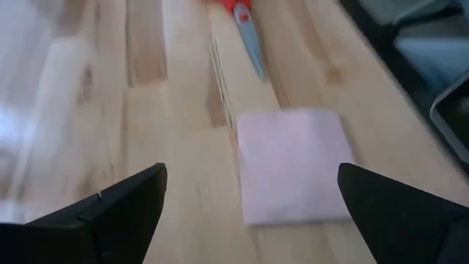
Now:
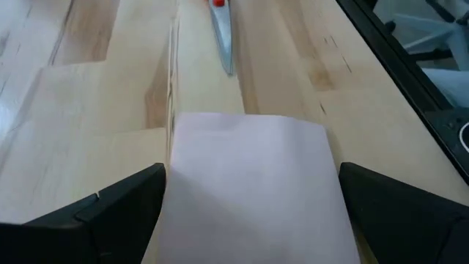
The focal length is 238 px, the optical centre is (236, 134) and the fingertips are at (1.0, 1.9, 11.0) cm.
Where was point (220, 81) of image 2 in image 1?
[257, 86]
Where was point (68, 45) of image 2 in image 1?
[136, 68]
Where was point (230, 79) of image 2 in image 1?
[265, 84]
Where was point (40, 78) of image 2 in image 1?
[126, 98]
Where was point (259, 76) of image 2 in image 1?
[285, 79]
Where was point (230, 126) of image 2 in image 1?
[274, 120]
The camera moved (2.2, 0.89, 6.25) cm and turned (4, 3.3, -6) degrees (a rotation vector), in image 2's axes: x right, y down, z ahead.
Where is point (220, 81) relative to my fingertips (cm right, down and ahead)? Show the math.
In image 1: (257, 86)
Lens distortion: small
Without the rotation = (257, 86) rotated by (-4, -3.3, 6) degrees = (247, 105)
Parallax in x = 247 − 220 = 27 px
Pixels from centre = 247 − 236 = 11 px
Depth = (focal length × move right − pixels from centre × move ahead) ÷ parallax = (238 × 2.2 − 11 × 6.25) ÷ 27 = (523.6 − 68.75) ÷ 27 = 454.85 ÷ 27 = 16.8 cm
Right of the camera = (x − centre x) × depth ÷ focal length = (220 − 236) × 16.8 ÷ 238 = -1.1 cm
Down from the camera = (y − centre y) × depth ÷ focal length = (81 − 134) × 16.8 ÷ 238 = -3.7 cm
Offset = (right, down, depth) − fingertips = (-1.1, -3.7, 16.8) − (1.0, 1.9, 11.0) = (-2.1, -5.6, 5.8) cm
Between the fingers? no
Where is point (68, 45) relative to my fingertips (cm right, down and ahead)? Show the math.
In image 1: (136, 68)
Lens distortion: small
Without the rotation = (136, 68) rotated by (-4, -3.3, 6) degrees = (128, 73)
Parallax in x = 128 − 68 = 60 px
Pixels from centre = 128 − 236 = -108 px
Depth = (focal length × move right − pixels from centre × move ahead) ÷ parallax = (238 × 2.2 − (-108) × 6.25) ÷ 60 = (523.6 − (-675)) ÷ 60 = 1198.6 ÷ 60 = 20.0 cm
Right of the camera ≈ -14.3 cm
Down from the camera ≈ -7.6 cm
Offset = (right, down, depth) − fingertips = (-14.3, -7.6, 20.0) − (1.0, 1.9, 11.0) = (-15.3, -9.5, 9.0) cm
Between the fingers? no
